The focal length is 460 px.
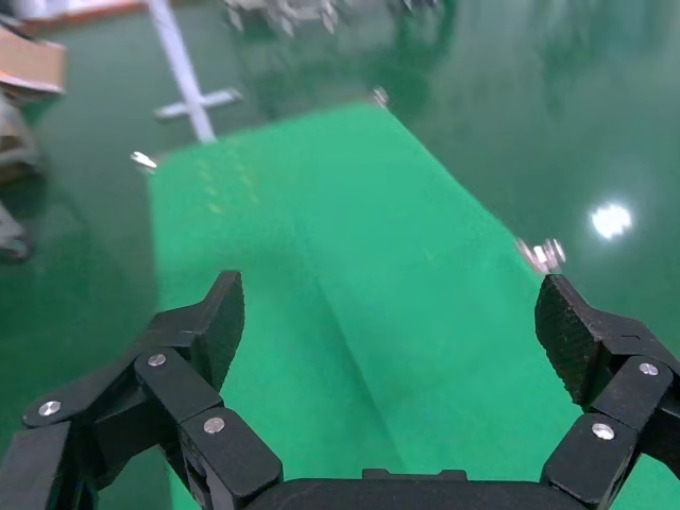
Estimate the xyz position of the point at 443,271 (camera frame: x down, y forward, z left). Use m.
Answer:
(0.026, 0.718, -0.162)

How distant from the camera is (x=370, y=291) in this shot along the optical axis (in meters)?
0.720

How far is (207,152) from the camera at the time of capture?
1111mm

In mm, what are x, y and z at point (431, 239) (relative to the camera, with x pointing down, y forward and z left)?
(-26, 770, -154)

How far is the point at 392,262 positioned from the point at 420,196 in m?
0.170

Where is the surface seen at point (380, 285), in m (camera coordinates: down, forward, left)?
(0.048, 0.724, -0.065)

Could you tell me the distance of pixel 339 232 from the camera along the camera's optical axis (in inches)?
32.73

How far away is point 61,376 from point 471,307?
1.433 metres

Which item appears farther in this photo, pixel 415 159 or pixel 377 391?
pixel 415 159

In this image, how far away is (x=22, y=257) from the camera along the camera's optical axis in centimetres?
200.5

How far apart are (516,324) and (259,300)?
0.396 metres

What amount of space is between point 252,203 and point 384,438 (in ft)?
1.815

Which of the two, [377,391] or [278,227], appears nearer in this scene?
[377,391]

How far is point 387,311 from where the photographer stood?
0.687 m

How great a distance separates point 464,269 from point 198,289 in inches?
17.55

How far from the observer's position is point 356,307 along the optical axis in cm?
70.6

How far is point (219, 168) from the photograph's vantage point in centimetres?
105.3

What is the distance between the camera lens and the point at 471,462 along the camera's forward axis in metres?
0.511

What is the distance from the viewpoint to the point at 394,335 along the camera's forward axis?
655 mm

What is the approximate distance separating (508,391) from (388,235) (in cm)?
33.8

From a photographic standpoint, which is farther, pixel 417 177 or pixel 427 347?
pixel 417 177
